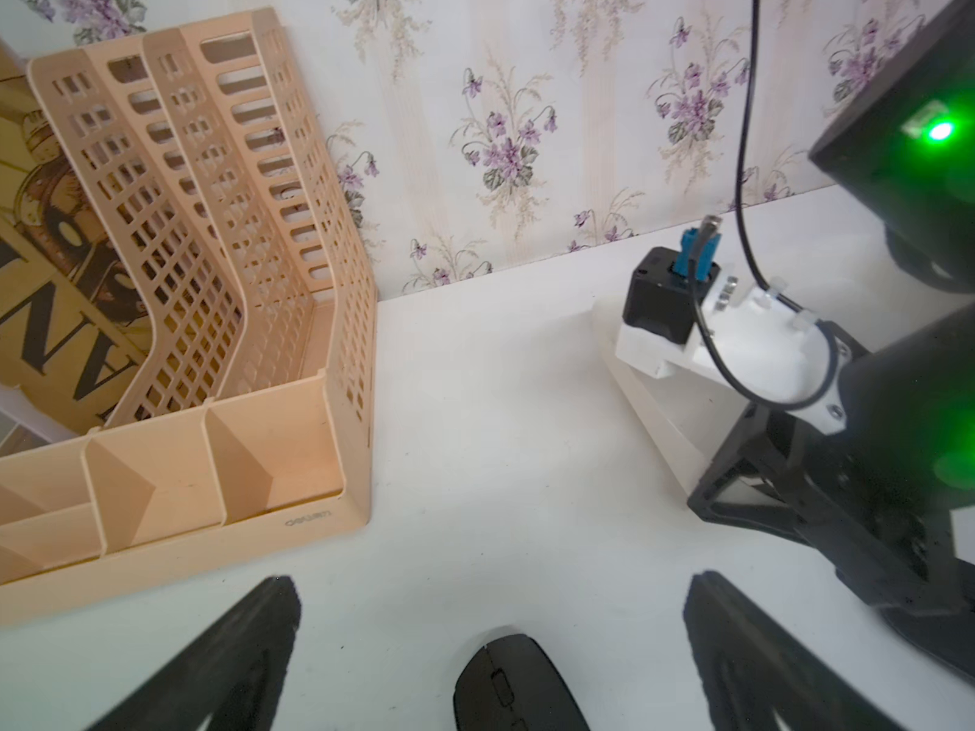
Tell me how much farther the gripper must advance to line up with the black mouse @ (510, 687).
5.3 centimetres more.
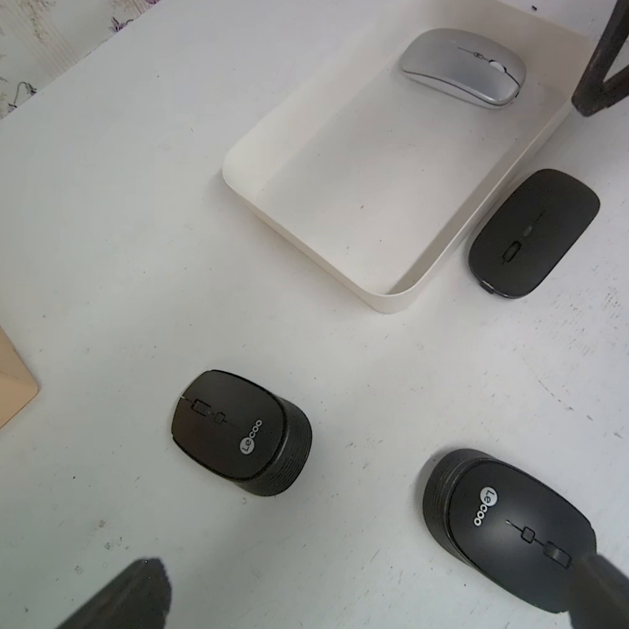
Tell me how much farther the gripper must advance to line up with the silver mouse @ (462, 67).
37.1 centimetres more.
